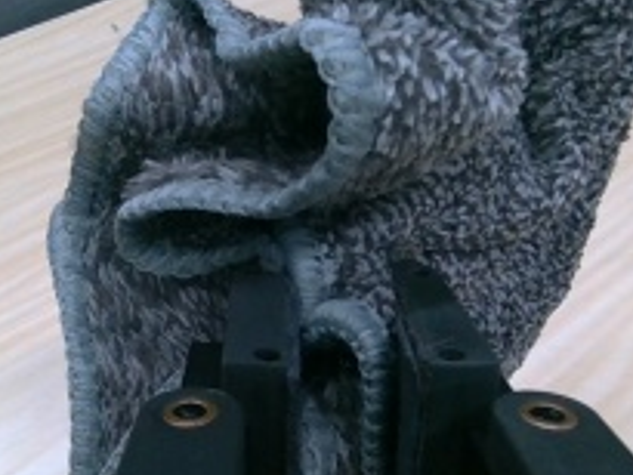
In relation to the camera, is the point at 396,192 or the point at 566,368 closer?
the point at 396,192

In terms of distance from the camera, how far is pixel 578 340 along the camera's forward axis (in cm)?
26.2

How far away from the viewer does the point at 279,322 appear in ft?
0.287

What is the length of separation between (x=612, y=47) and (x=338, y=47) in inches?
1.72

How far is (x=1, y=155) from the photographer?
31.8 cm

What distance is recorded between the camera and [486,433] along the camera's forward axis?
0.076 m

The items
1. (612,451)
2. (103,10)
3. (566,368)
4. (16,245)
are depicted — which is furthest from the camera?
(103,10)

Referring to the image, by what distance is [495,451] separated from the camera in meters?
0.071

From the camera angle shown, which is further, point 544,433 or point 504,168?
point 504,168

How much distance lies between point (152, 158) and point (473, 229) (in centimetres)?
5.3

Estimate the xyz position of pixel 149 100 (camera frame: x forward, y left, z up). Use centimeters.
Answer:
(9.9, 2.5, 2.0)

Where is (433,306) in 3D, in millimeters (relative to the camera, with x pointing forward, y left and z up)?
(91, -16, -9)

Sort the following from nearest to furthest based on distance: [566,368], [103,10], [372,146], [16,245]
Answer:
[372,146] < [566,368] < [16,245] < [103,10]

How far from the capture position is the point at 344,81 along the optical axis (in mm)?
85

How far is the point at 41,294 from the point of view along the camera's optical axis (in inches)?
10.51

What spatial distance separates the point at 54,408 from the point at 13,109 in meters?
0.177

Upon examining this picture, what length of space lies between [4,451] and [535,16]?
0.215m

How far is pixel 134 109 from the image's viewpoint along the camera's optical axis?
3.89 inches

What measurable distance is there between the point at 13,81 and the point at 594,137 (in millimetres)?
328

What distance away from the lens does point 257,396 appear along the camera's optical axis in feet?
0.254

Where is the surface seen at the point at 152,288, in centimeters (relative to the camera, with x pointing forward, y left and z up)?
(11.5, 2.9, -0.9)

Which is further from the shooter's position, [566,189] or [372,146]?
[566,189]
